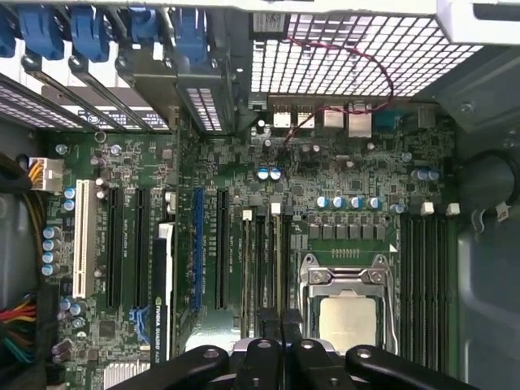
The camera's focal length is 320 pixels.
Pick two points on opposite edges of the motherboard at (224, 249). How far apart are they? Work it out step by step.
Real span ≈ 31.1 cm
Edges: (53, 258), (454, 239)
Span in the image = √((454 − 53)² + (258 − 239)²) = 401 px
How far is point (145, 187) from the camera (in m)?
0.248
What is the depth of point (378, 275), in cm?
24.8
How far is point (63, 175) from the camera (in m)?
0.245
